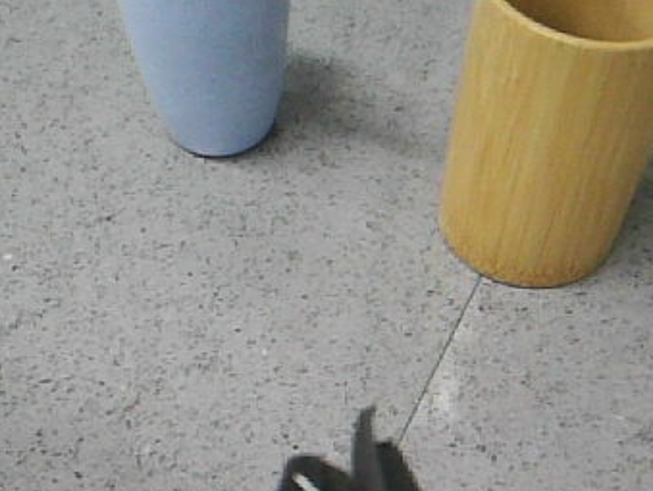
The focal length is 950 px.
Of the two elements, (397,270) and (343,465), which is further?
(397,270)

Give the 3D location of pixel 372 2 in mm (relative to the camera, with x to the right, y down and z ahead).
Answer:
(26, -138, 545)

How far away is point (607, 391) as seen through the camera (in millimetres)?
379

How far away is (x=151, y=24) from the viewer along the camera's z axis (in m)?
0.391

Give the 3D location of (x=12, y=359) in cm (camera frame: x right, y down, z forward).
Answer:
(-12.8, 4.6, 38.8)

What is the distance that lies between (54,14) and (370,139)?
0.658ft

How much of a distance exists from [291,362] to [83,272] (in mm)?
103

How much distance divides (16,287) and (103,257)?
39 millimetres

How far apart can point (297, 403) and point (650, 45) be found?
18.4 cm

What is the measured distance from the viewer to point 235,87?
1.380ft

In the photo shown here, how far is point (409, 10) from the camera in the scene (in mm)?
541

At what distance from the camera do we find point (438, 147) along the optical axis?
0.469 metres

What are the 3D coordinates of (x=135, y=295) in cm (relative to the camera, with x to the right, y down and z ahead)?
(-8.2, 2.2, 40.8)

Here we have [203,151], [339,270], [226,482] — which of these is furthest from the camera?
[203,151]

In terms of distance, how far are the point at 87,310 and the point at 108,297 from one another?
0.036 ft

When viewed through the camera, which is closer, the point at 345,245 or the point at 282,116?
the point at 345,245

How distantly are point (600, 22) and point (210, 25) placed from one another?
0.157 metres

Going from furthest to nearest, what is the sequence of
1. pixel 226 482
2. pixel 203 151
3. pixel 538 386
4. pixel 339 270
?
pixel 203 151 → pixel 339 270 → pixel 538 386 → pixel 226 482

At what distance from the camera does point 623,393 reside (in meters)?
0.379

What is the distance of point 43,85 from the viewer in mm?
497

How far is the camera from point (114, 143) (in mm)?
469

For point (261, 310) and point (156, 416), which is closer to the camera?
point (156, 416)

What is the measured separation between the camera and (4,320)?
40.0 cm
